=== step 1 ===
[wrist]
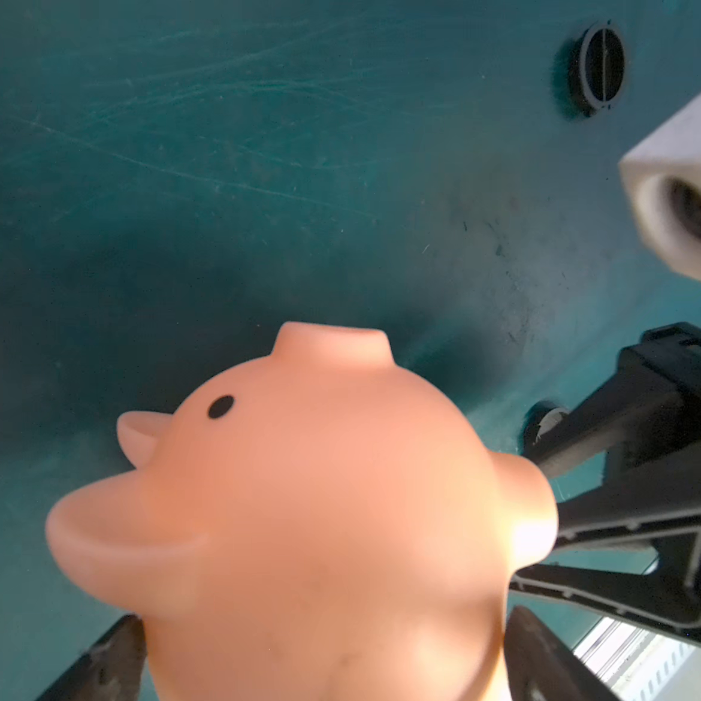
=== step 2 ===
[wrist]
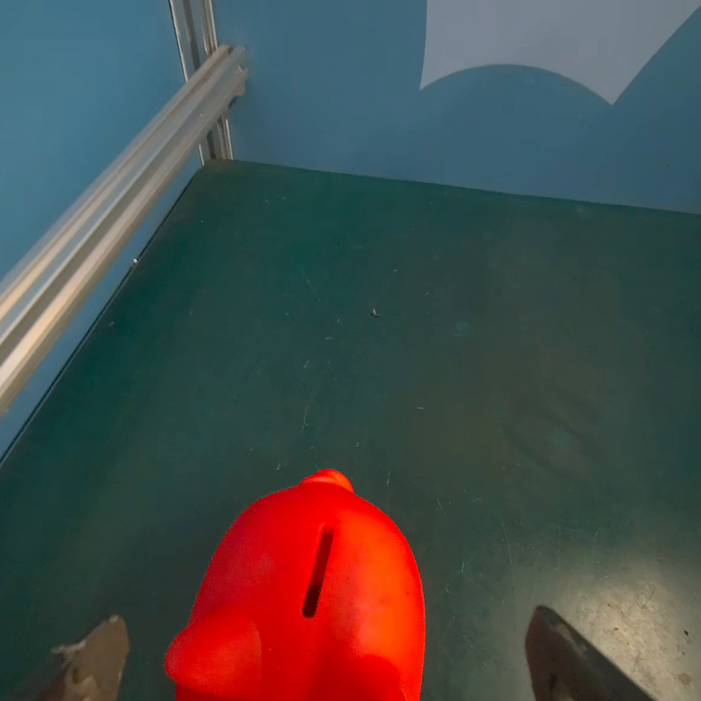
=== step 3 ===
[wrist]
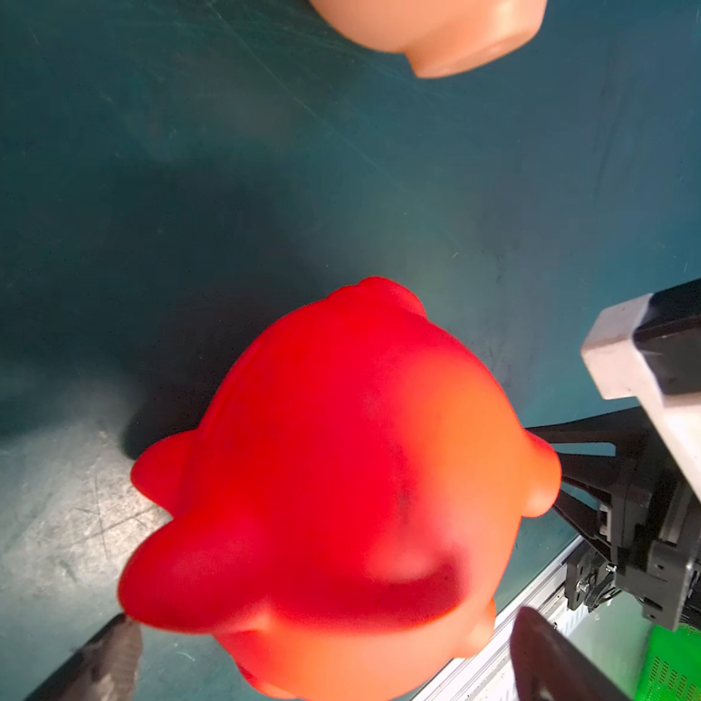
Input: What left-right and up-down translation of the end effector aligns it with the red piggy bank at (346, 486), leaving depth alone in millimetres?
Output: 5 millimeters to the right, 29 millimeters up
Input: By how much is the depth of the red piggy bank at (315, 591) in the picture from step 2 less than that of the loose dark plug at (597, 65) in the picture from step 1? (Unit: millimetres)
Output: 48 millimeters
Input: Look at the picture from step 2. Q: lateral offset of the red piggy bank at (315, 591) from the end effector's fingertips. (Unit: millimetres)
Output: 3 millimeters to the left
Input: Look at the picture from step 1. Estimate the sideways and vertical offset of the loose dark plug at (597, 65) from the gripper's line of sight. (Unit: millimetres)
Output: 131 millimeters to the right, 124 millimeters up
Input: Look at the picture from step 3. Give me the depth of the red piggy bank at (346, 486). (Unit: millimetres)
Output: 86 millimeters
